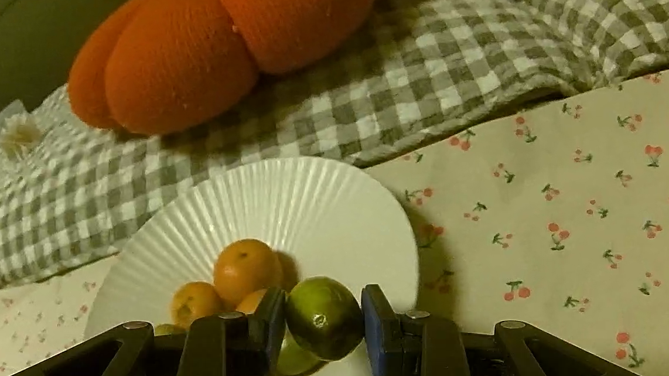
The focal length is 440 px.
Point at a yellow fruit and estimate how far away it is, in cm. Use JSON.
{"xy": [247, 266], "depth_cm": 24.0}
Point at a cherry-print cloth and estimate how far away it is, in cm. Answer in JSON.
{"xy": [624, 221], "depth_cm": 19.9}
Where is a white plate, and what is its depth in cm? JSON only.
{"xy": [322, 212], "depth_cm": 26.4}
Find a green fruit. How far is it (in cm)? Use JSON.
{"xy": [322, 311], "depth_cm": 12.5}
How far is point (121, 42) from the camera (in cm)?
31.9
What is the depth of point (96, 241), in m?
0.36
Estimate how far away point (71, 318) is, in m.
0.33
